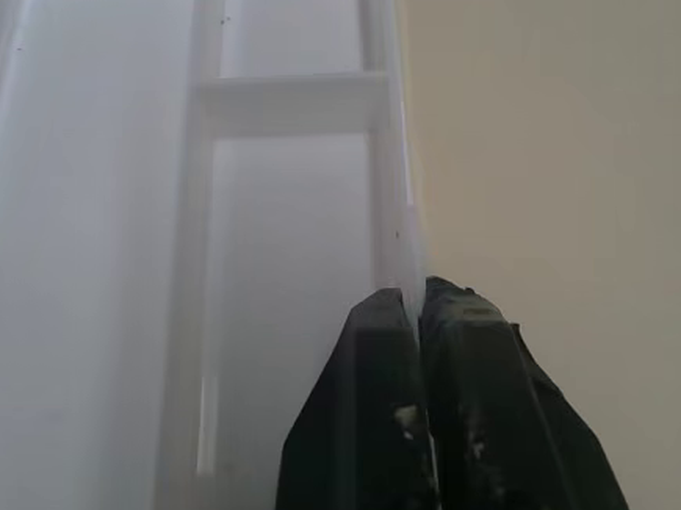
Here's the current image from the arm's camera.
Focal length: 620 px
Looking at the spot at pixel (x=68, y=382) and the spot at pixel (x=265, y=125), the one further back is the spot at pixel (x=265, y=125).
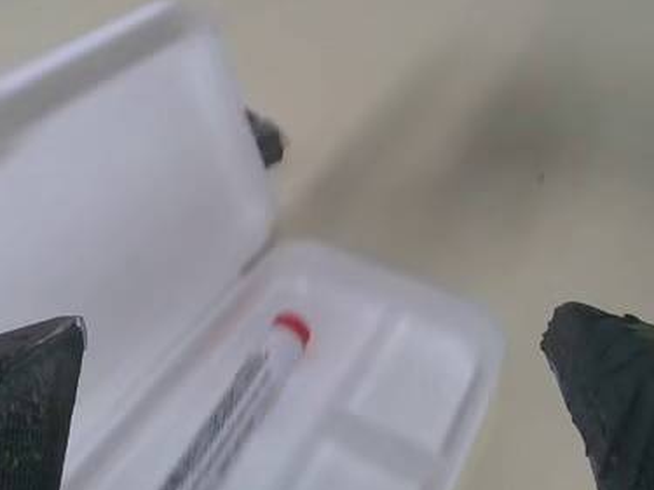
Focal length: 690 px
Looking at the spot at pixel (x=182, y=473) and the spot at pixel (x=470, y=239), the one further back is the spot at pixel (x=470, y=239).
